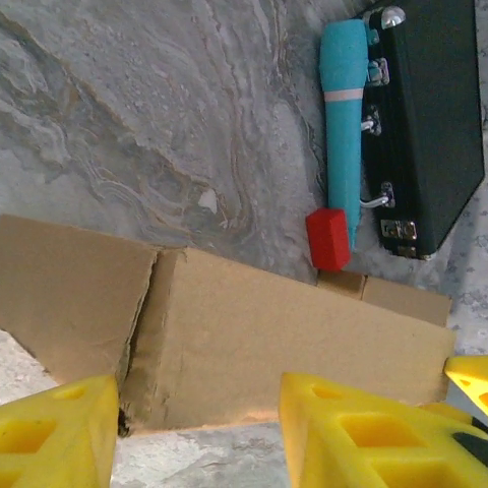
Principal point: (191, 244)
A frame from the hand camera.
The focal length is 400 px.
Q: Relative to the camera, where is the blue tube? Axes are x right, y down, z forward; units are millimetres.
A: (142, -177, 370)
